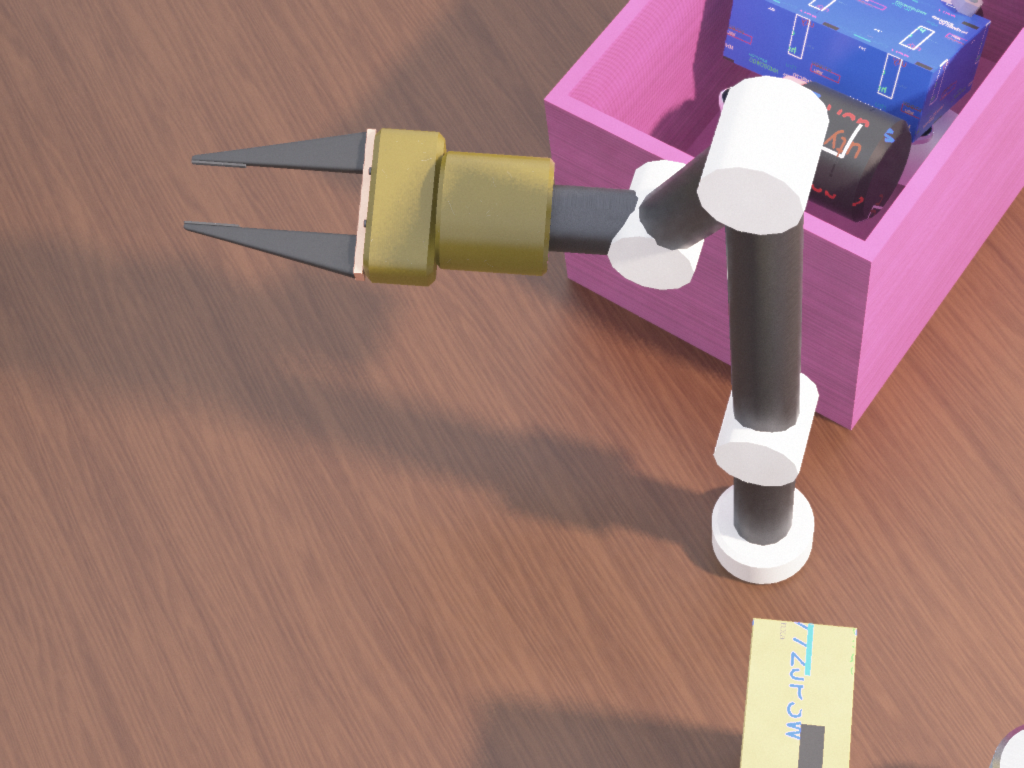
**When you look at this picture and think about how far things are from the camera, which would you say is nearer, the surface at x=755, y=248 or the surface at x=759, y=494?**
the surface at x=755, y=248

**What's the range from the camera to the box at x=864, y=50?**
1.28 meters

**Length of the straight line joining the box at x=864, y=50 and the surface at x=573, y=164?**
0.23 meters

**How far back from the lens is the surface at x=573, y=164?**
1.28 meters

